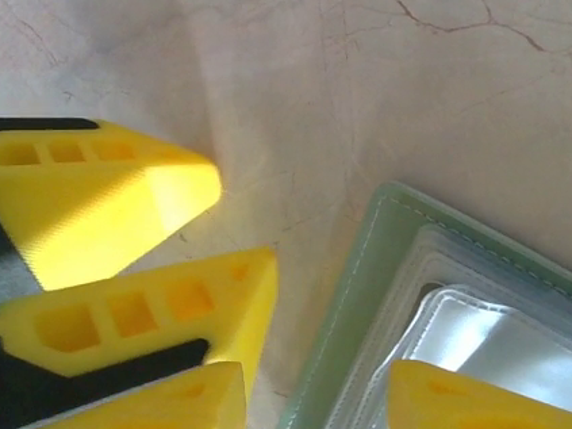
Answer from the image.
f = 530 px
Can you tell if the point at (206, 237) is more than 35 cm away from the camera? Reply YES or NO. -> NO.
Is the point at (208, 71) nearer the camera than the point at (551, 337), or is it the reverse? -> point at (551, 337)
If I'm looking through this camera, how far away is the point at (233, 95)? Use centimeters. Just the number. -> 15.0
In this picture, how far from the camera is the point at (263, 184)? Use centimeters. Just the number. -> 15.3
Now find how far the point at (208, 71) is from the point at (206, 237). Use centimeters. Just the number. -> 5.3
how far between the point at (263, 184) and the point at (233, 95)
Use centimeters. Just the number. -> 2.7
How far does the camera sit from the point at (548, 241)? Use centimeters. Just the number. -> 10.9
